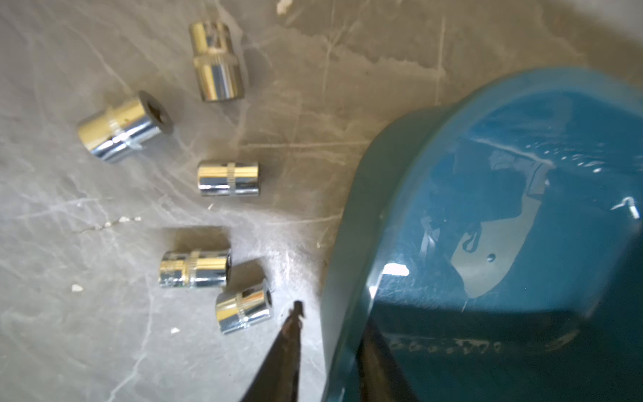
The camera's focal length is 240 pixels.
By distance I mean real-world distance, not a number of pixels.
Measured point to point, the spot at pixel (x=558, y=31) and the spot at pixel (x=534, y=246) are 117 millimetres apart.
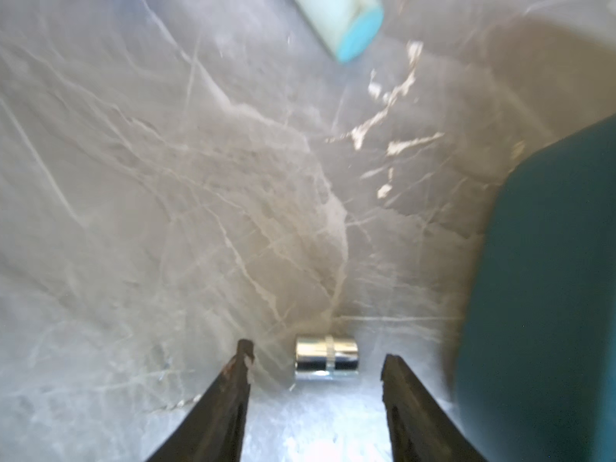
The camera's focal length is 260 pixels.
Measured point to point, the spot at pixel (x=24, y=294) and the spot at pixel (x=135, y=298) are 41 millimetres apart.
